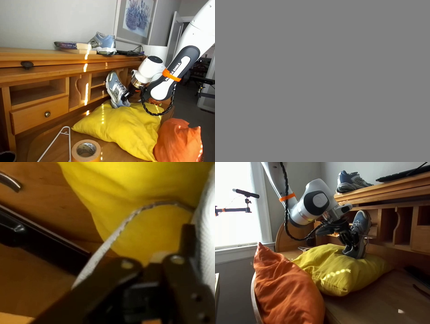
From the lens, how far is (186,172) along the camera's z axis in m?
0.17

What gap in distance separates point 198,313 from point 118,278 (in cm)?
3.3

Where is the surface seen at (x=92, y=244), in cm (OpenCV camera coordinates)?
(-1.9, 0.1, 44.1)

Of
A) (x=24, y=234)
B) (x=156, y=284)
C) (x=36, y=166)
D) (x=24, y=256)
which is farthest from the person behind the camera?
(x=24, y=256)

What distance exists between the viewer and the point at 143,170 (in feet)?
0.57

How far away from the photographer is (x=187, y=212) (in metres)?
0.19

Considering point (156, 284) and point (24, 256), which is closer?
point (156, 284)

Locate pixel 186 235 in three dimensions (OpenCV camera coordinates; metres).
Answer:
(0.035, -0.003, 0.148)

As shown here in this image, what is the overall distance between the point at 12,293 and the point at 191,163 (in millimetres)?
384

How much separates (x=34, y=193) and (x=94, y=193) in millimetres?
198

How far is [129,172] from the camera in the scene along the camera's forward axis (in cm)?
17.6

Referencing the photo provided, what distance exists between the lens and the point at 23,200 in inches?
16.06

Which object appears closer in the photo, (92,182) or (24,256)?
(92,182)

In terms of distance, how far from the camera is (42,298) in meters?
0.48

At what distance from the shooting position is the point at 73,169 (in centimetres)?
20.2

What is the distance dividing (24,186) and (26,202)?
0.03 metres

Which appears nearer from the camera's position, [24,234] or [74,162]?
[74,162]

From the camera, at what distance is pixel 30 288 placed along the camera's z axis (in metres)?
0.49

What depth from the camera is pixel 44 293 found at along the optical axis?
0.48 m

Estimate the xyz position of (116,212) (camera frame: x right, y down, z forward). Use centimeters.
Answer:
(0.6, -1.9, 21.8)

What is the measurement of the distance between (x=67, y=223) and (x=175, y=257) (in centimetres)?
30.6

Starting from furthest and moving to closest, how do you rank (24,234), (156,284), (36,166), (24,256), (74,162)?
(24,256), (24,234), (36,166), (74,162), (156,284)
